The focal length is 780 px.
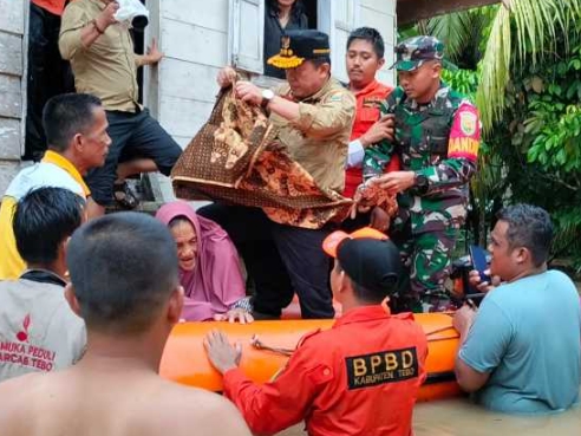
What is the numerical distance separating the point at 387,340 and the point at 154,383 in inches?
52.7

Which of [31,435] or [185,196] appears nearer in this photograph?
[31,435]

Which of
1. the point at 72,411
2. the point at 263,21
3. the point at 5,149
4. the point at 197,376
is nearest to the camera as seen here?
the point at 72,411

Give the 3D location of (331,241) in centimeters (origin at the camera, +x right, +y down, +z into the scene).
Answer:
(15, 9, 288)

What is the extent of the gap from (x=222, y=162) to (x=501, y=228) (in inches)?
53.6

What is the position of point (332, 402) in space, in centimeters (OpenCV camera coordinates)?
(13, 59, 251)

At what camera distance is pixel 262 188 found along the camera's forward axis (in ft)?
12.6

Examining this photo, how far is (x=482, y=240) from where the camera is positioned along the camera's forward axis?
12455mm

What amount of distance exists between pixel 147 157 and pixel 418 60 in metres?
1.85

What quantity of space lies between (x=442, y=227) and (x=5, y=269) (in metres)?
2.30

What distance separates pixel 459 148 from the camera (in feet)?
13.5

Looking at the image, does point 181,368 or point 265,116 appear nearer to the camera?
point 181,368

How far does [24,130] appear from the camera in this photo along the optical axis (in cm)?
494

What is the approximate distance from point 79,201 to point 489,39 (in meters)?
8.01

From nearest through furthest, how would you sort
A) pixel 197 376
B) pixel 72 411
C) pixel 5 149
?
pixel 72 411
pixel 197 376
pixel 5 149

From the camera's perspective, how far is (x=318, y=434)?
2591 millimetres

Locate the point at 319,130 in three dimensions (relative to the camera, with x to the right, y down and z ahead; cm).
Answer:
(14, -41, 366)

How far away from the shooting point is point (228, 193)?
385 cm

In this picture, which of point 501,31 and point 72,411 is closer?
point 72,411

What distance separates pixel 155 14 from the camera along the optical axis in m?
5.45

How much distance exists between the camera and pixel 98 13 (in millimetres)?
4631

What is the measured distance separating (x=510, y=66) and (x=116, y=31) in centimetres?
698

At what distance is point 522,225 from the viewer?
3.65m
